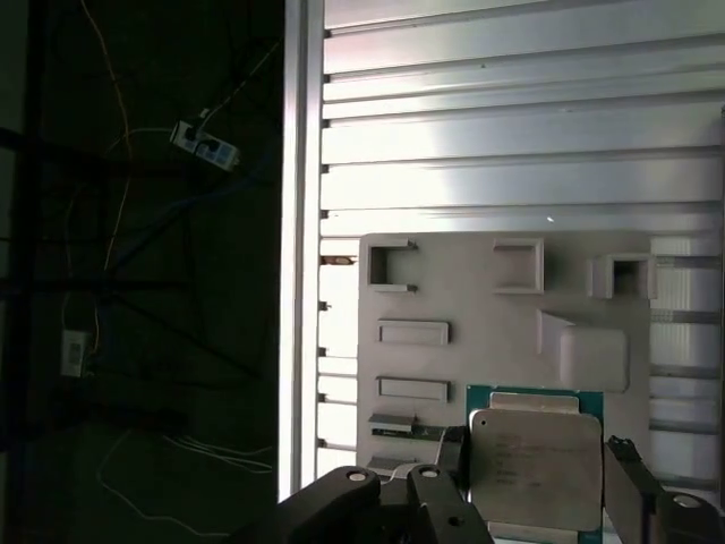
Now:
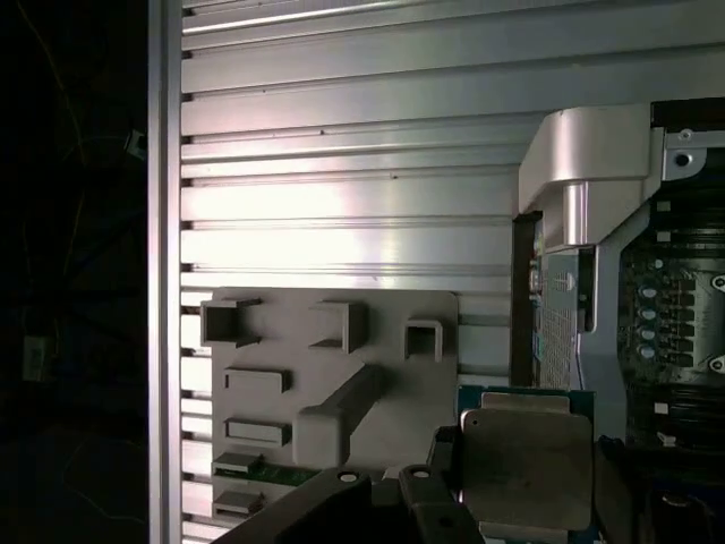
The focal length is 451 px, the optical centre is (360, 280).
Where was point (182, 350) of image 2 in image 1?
[320, 304]
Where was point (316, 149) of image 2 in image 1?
[475, 83]
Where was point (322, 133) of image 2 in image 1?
[482, 66]
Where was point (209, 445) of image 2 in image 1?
[349, 408]
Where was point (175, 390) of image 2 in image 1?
[311, 347]
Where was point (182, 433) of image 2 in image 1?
[317, 394]
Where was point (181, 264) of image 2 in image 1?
[321, 211]
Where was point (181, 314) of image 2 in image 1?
[320, 264]
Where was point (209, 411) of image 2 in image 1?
[350, 370]
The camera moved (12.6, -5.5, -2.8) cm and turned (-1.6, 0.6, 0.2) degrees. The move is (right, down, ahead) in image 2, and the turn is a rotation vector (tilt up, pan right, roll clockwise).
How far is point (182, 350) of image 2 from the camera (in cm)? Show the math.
In image 1: (320, 304)
Lens distortion: small
Without the rotation = (320, 304) rotated by (1.6, -0.6, -0.2) degrees = (315, 292)
Parallax in x = 315 - 182 = 133 px
Pixels from centre = 315 - 360 = -45 px
Depth = (focal length · move right - pixels from centre · move ahead) / parallax = (451 · 12.6 - (-45) · (-2.8)) / 133 = (5682.6 - 126) / 133 = 5556.6 / 133 = 41.8 cm
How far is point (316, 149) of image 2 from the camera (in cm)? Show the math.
In image 1: (475, 83)
Lens distortion: small
Without the rotation = (475, 83) rotated by (1.6, -0.6, -0.2) degrees = (471, 68)
Parallax in x = 471 - 316 = 155 px
Pixels from centre = 471 - 360 = 111 px
Depth = (focal length · move right - pixels from centre · move ahead) / parallax = (451 · 12.6 - 111 · (-2.8)) / 155 = (5682.6 - (-310.8)) / 155 = 5993.4 / 155 = 38.7 cm
